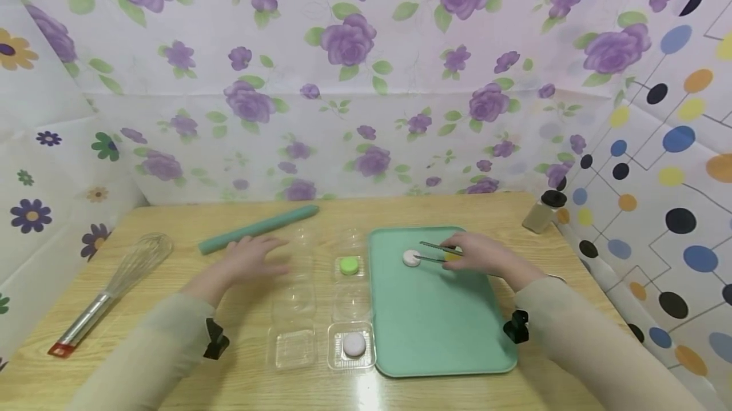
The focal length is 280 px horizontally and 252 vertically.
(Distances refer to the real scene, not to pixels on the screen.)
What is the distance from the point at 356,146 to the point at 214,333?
443 millimetres

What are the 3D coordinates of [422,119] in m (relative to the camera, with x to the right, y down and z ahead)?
(0.110, -0.195, 0.569)

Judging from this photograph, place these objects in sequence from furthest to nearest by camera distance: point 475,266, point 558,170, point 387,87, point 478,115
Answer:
point 558,170 → point 478,115 → point 387,87 → point 475,266

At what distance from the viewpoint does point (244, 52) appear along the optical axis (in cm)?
45.6

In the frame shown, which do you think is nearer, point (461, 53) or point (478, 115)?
point (461, 53)

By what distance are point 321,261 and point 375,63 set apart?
1.379ft

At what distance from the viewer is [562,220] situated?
0.63 meters

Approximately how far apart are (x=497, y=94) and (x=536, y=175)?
271mm

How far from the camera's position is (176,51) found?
443 mm

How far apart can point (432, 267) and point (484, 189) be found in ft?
1.00

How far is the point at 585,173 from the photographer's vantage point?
561 mm

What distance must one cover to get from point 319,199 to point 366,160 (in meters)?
0.17

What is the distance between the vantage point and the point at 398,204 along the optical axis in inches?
27.93

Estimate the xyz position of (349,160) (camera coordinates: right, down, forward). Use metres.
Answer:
(-0.042, -0.116, 0.632)

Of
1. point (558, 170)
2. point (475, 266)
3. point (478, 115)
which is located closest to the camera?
point (475, 266)

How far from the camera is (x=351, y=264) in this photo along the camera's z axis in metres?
0.55

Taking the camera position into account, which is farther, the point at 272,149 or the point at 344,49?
the point at 272,149

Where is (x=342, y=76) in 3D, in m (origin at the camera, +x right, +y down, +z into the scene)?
(-0.045, -0.256, 0.496)

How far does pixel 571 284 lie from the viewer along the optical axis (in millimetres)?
539

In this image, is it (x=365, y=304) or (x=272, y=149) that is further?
(x=272, y=149)

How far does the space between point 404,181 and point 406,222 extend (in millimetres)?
118

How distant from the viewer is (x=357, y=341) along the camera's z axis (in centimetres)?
44.2

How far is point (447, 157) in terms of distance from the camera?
0.64 m
